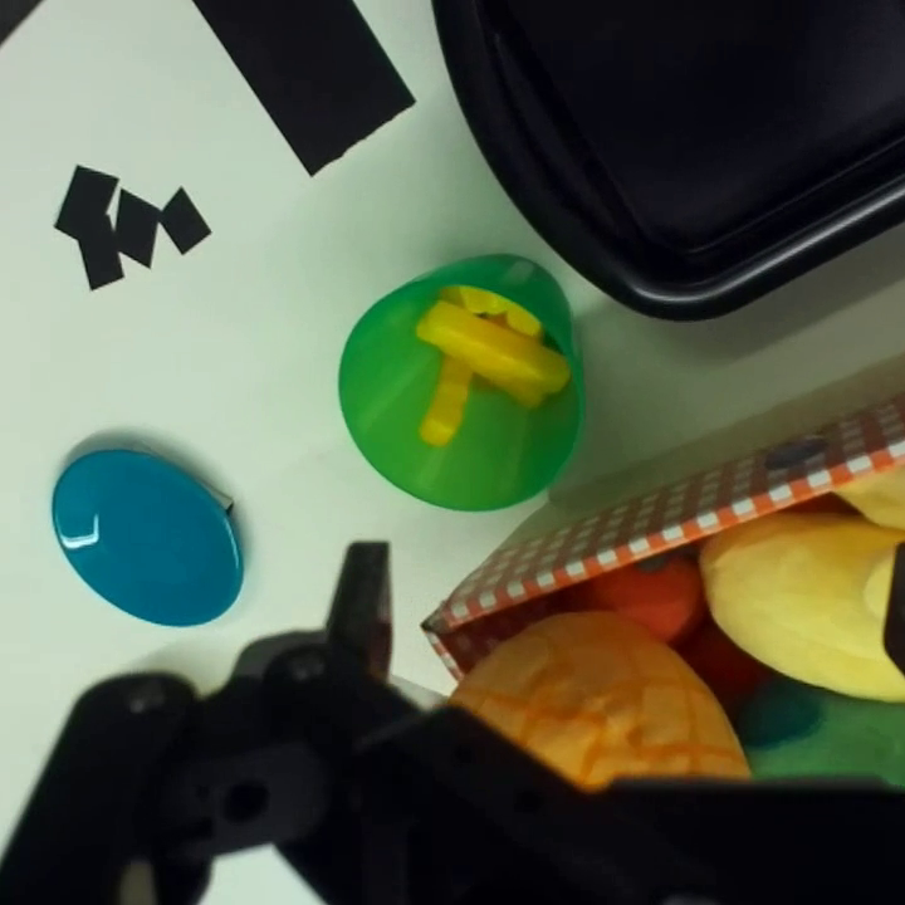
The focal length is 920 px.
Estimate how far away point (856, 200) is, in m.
0.281
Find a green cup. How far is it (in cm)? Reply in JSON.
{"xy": [499, 463], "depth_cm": 32.2}
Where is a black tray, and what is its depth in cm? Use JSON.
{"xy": [718, 136], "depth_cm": 30.3}
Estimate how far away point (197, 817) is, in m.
0.109
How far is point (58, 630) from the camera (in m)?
0.496
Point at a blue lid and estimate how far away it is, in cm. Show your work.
Pixel: (147, 538)
Edges: (59, 478), (236, 596)
Span in pixels = √((236 - 59)² + (596 - 478)²) = 213 px
Real span ≈ 9.9 cm
Distance = focal length × real span / span in pixels = 920 × 9.9 / 213 = 42.8 cm
